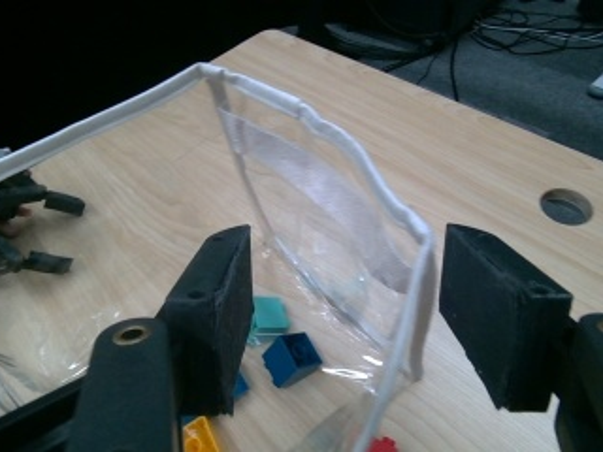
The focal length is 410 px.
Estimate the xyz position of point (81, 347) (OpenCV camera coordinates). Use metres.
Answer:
(-0.202, 0.112, 0.381)

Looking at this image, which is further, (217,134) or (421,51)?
(421,51)

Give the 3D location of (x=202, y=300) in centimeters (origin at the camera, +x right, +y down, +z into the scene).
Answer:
(-1.7, 1.3, 7.0)

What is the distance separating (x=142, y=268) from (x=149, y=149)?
0.190 metres

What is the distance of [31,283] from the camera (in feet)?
1.422

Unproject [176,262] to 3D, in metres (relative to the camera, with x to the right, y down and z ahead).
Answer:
(-0.129, 0.038, 0.427)

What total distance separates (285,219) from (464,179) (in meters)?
0.202

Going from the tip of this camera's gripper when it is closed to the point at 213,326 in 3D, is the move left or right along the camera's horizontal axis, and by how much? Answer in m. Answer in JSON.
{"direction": "left", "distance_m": 0.027}

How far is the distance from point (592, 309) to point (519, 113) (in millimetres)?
1312

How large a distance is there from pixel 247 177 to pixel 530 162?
0.317 metres

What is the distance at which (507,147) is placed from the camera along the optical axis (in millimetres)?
467

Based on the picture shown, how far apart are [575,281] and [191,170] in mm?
427

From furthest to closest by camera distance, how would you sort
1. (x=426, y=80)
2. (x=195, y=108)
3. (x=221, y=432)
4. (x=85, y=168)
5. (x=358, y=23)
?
1. (x=358, y=23)
2. (x=426, y=80)
3. (x=195, y=108)
4. (x=85, y=168)
5. (x=221, y=432)

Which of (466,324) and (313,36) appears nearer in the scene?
(466,324)

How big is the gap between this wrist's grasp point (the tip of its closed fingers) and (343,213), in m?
0.142

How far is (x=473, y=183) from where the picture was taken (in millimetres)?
441

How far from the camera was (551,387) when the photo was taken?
71mm

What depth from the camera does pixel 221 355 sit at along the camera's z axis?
7.2 centimetres

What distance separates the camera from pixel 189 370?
0.073 m

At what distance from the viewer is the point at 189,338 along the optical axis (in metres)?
0.071

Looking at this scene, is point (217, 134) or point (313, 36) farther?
point (313, 36)

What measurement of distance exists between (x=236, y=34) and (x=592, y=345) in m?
1.813

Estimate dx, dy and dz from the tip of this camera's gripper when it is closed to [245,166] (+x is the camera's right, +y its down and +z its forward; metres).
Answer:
(-0.058, -0.057, 0.234)

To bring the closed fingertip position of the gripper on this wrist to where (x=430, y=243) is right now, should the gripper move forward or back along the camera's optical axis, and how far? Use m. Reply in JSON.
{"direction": "forward", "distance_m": 0.046}

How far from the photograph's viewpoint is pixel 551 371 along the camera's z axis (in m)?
0.070

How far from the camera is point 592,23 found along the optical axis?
67.99 inches

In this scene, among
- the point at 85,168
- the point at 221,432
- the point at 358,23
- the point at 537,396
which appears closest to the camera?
the point at 537,396
